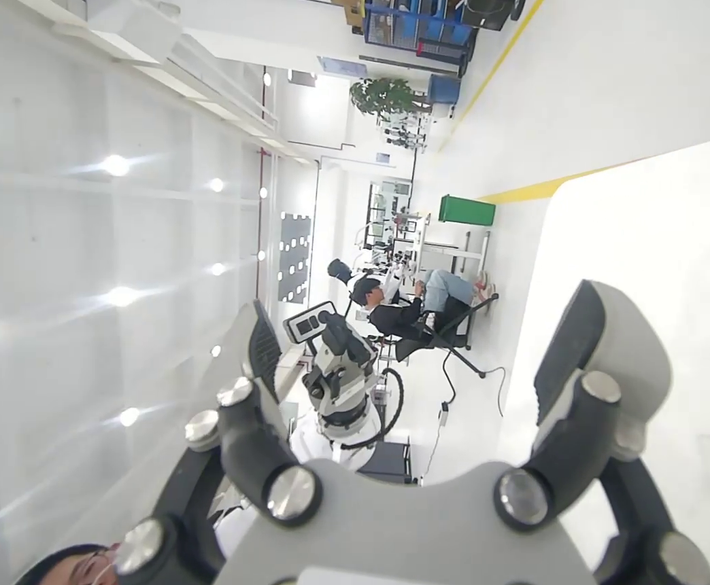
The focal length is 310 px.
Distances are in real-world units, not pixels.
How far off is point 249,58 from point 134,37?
4.766 feet

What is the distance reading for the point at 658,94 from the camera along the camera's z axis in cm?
89.0

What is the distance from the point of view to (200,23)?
15.684 feet

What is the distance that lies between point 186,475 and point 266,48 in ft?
20.348

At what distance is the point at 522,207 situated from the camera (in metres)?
1.929

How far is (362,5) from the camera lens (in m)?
3.839

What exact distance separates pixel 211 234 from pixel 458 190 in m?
5.238

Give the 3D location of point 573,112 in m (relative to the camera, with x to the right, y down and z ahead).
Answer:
(1.194, -0.988, 1.418)

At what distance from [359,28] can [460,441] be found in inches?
213.61

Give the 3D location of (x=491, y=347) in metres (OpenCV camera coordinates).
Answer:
(1.098, 0.437, 2.270)

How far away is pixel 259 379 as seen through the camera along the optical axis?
9.7cm

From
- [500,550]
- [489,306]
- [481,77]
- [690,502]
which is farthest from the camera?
[481,77]

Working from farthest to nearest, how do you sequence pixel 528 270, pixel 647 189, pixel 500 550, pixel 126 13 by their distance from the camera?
pixel 126 13, pixel 528 270, pixel 647 189, pixel 500 550

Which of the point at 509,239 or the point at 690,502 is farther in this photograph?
the point at 509,239

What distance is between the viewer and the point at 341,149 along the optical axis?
23.855ft

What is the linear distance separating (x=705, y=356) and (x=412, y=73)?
554.8 cm

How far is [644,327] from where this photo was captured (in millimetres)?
70

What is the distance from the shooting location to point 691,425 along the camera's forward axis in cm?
19.4

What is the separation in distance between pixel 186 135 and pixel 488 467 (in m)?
7.635

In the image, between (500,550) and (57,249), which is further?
(57,249)

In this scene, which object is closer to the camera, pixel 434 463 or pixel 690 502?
pixel 690 502

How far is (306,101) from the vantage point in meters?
7.101

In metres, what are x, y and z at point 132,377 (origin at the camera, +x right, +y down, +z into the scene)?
(-3.443, 1.335, 5.696)
